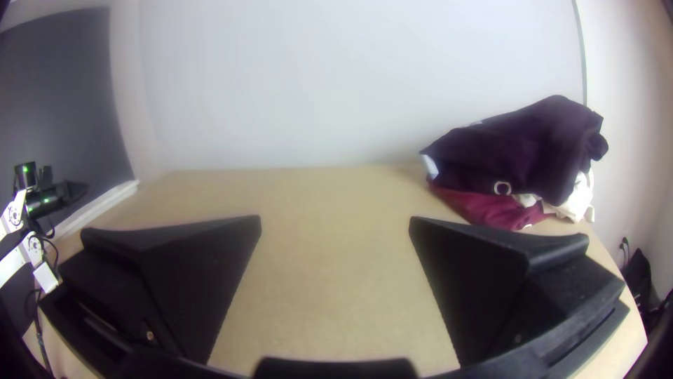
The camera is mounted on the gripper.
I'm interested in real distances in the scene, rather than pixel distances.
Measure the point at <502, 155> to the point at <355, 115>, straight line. The distance is about 45.0 cm.
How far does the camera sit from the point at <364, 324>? Its depth is about 19.1 cm.
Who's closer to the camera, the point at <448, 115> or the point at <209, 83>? The point at <448, 115>, it seems.
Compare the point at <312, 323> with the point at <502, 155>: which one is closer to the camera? The point at <312, 323> is closest.
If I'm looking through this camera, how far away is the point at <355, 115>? Approximately 66.9 cm.
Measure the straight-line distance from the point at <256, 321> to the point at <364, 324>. Around 11.3 cm.
